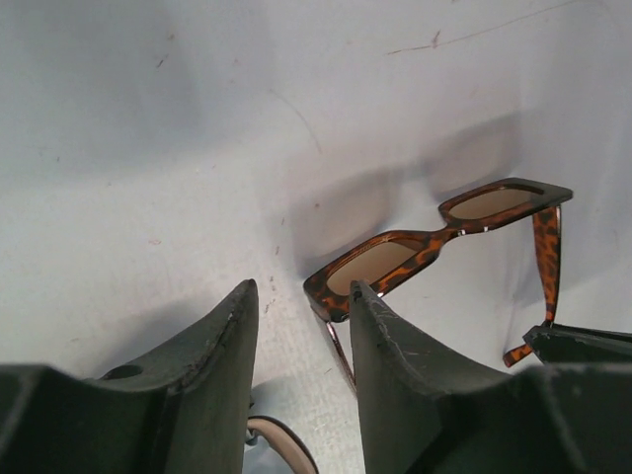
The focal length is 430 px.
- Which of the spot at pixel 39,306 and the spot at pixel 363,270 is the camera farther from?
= spot at pixel 363,270
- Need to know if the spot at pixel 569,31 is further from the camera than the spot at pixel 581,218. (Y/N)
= N
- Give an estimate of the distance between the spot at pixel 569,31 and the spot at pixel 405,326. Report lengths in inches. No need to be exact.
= 9
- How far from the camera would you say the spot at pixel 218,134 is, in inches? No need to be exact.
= 7
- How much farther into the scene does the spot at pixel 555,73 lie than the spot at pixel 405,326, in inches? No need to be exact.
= 6
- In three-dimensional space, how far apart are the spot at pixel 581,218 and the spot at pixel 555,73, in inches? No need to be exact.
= 4
